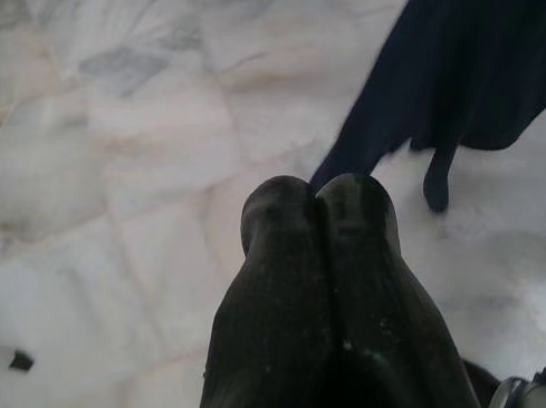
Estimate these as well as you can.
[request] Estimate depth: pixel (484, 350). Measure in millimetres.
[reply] 652
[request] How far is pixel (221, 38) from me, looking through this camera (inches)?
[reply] 34.0
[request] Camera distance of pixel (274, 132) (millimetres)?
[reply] 801
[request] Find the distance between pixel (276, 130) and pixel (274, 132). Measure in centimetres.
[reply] 0.4
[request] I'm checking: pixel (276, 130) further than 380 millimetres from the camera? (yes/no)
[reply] yes
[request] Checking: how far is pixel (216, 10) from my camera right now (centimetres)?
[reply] 87.8
